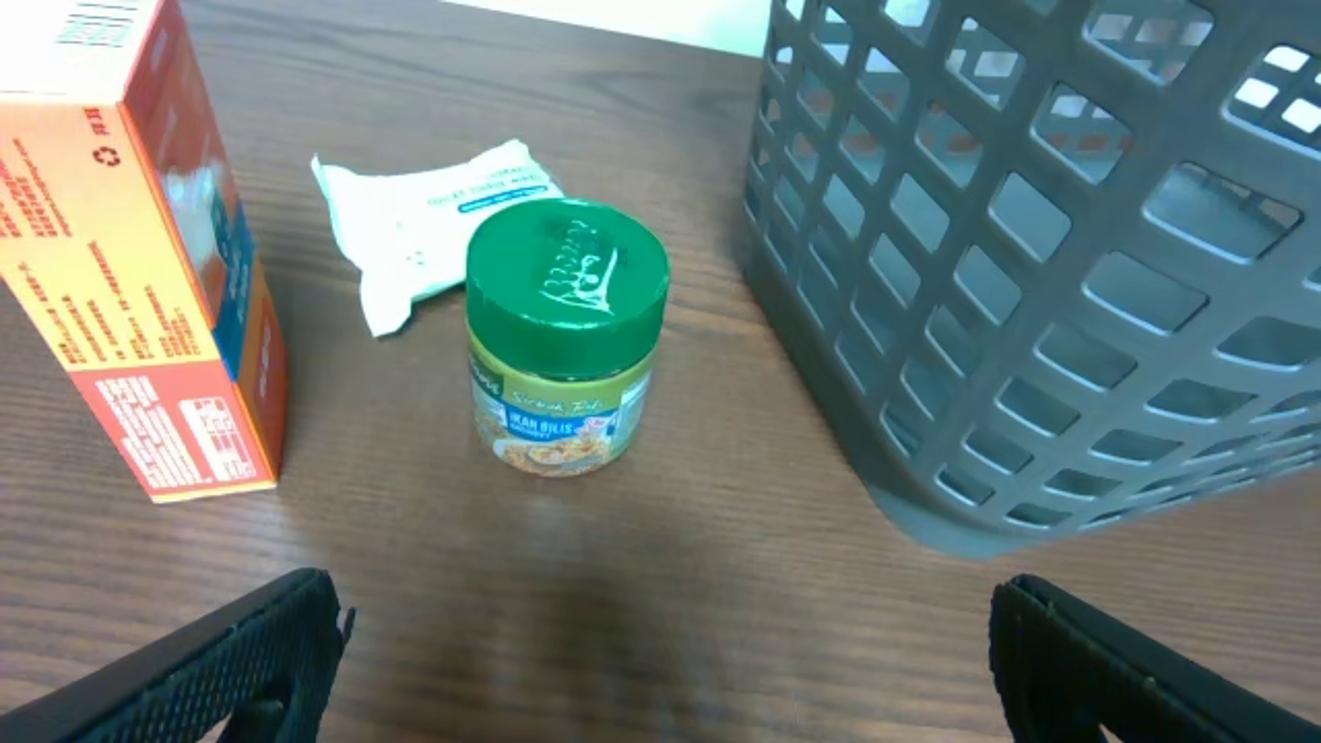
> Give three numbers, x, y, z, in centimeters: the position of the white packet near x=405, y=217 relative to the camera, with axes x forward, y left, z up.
28.8, 11.2, 6.7
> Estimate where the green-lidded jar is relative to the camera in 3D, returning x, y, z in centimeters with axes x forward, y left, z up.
21.4, 3.2, 3.7
